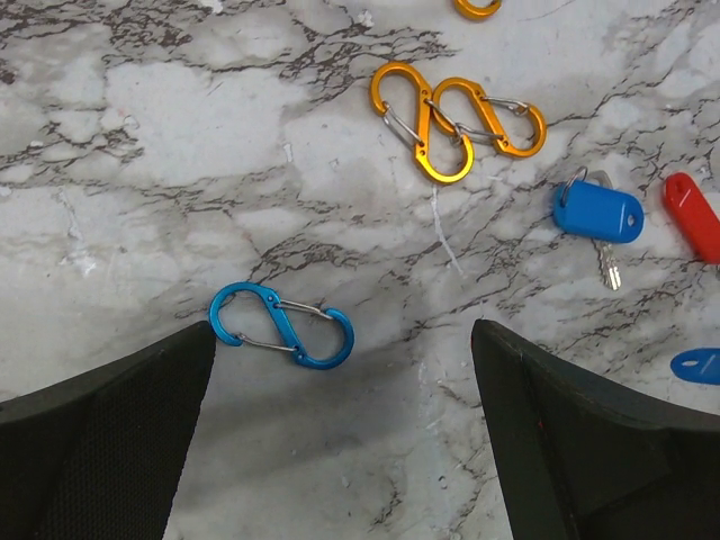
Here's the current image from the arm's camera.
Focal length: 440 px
**For this image, determine the depth of the blue clip at column 281, row 326. In cm, please.**
~15.8 cm

**What's the depth to the point at column 61, row 386? In cm, please.**
~9.0 cm

**Compare the point at column 655, row 380 with the point at column 161, row 158: which one is closer to the camera?**
The point at column 161, row 158

**the depth at the point at column 110, row 18? In cm, please.**
~14.3 cm

**Distance of the point at column 621, row 268 from the lens? In cm, please.**
~19.6 cm

**What's the camera's distance to the point at column 432, row 413? In cm, please.**
~17.5 cm

**Q: distance between the blue clip at column 281, row 326 and the point at column 61, row 386? In cm, please.**
~7.5 cm

**From where this photo was taken, how far away is the point at column 17, row 257? In cm, please.**
~13.8 cm

